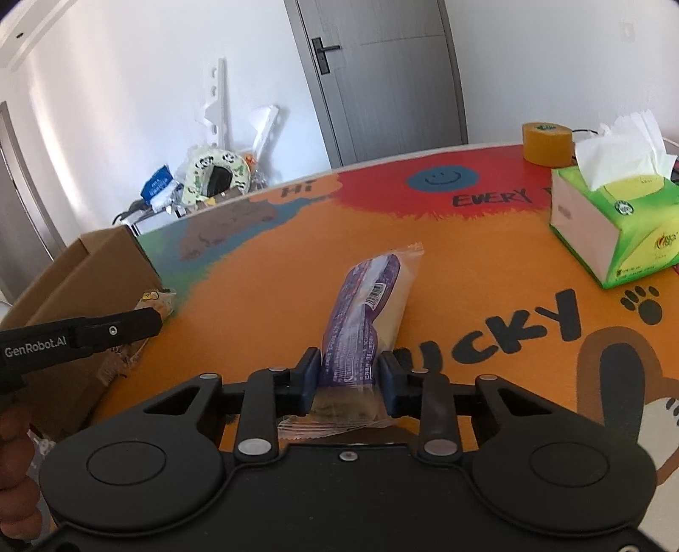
[request] Could you tell me how far apart the spot at pixel (197,45) and the tissue box located at (615,225) really are?
[reply] approx. 2.07 m
[request] Do you have the cartoon-printed orange table in sight?
[reply] yes
[request] What is the depth value of the spot at pixel (115,205)?
[reply] approx. 1.92 m
[request] Where in the image can you see a purple snack pack?
[reply] (365,310)
[request] Along the viewing direction, how far away is the spot at pixel (217,225)?
[reply] approx. 0.45 m
